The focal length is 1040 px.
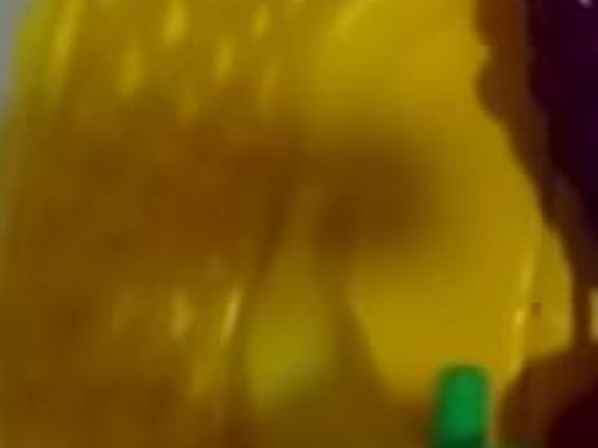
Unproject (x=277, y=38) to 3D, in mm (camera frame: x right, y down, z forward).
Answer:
(-6, -46, 253)

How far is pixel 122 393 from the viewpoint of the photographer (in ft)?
0.667

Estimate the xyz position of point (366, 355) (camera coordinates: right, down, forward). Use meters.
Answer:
(0.016, 0.032, 0.248)

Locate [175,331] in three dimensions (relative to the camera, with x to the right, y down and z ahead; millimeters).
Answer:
(-27, 23, 225)

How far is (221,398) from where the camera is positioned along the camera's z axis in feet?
0.780

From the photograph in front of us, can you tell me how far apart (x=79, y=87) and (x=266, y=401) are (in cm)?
9.4

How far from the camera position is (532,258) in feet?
0.826

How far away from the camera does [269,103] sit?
0.253 metres

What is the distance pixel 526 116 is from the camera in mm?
258

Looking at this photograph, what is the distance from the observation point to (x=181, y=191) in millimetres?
224

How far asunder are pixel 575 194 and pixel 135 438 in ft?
0.404

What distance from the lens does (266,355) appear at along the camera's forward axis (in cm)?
24.4

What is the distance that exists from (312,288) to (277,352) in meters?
0.018

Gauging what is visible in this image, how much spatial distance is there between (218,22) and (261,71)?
2.2 centimetres

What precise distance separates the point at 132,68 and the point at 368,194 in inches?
3.24

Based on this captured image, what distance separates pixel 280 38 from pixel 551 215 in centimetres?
8.0

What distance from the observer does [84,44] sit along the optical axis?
0.180m

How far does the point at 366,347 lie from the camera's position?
0.819ft
